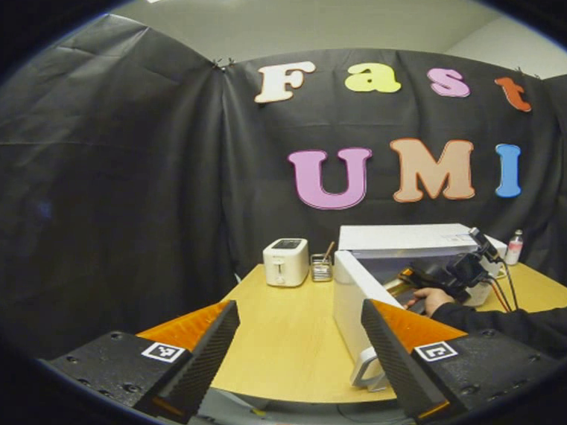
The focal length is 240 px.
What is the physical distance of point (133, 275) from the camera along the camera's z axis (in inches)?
23.64

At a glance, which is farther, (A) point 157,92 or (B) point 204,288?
(B) point 204,288

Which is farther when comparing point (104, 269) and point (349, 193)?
point (349, 193)

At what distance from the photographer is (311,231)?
3.021 ft

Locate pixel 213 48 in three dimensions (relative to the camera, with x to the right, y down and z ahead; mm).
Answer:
(-371, -924, 872)

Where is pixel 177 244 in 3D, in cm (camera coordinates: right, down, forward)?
(-37.1, 12.4, 76.6)

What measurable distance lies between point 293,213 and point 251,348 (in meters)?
0.59

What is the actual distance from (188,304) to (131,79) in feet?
3.00

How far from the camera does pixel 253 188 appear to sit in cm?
93.9

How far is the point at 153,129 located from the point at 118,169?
0.20 m

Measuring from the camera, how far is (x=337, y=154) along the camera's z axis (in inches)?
32.88

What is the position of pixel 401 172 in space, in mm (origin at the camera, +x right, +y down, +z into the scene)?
(432, -171, 783)

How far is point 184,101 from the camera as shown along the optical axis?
74.1 centimetres

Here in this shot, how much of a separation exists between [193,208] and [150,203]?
7.20 inches

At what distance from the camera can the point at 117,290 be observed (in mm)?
539

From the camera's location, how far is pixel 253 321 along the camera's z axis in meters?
0.58

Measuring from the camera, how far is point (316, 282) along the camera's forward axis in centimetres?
81.8

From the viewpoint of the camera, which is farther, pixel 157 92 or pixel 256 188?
pixel 256 188

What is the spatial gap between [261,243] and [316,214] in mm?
267

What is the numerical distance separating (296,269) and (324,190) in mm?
350

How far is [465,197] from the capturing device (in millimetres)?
733
